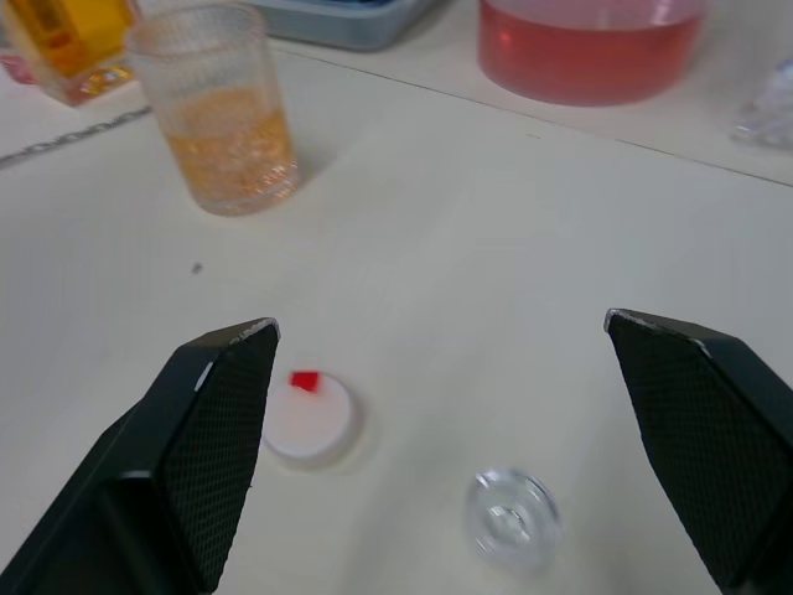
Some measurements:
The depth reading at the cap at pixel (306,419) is 18.4 cm.
